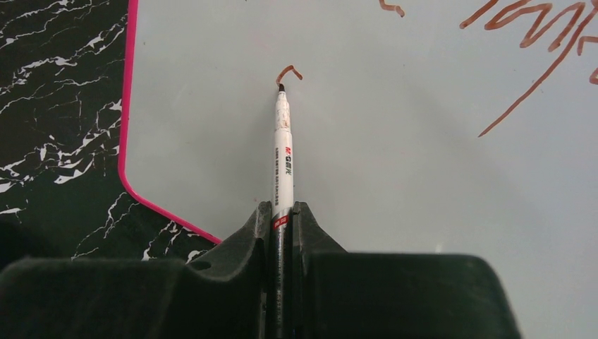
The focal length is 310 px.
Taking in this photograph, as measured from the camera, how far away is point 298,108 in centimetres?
17.8

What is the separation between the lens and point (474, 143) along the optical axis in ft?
0.522

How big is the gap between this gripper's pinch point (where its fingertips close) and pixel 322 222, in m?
0.066

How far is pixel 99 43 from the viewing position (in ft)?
1.057

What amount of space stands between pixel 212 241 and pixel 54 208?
14.3 centimetres

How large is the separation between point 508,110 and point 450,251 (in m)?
0.090

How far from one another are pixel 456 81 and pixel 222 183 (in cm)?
15.8

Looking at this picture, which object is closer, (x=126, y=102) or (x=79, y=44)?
(x=126, y=102)

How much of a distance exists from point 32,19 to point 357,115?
37.3 cm

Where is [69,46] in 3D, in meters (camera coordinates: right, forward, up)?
(-0.241, 0.316, 0.131)

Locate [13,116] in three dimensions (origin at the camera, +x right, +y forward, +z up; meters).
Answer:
(-0.268, 0.283, 0.053)

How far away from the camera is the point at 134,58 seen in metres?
0.193

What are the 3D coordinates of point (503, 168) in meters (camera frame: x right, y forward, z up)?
(0.108, 0.160, 0.002)

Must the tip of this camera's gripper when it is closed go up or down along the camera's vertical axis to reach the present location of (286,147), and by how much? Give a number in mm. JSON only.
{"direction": "up", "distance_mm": 30}

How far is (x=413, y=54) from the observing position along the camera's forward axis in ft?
0.491

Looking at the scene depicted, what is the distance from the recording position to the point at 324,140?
183 mm

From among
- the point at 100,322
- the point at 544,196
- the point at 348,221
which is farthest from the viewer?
the point at 348,221

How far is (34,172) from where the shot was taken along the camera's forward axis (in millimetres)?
269

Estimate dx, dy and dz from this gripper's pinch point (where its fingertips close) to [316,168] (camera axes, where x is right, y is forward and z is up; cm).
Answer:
(1.9, 4.3, 2.0)

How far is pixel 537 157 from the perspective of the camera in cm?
15.3

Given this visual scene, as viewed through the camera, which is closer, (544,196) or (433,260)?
(433,260)

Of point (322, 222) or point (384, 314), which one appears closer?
point (384, 314)

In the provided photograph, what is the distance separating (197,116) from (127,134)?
64 millimetres

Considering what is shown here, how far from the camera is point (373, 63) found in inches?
6.17

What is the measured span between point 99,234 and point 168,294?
0.913 ft

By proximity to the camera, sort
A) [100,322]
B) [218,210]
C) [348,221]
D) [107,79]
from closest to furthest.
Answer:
[100,322] → [348,221] → [218,210] → [107,79]

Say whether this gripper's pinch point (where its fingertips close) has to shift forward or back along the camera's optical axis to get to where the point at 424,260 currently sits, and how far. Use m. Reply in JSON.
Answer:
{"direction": "back", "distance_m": 0.115}
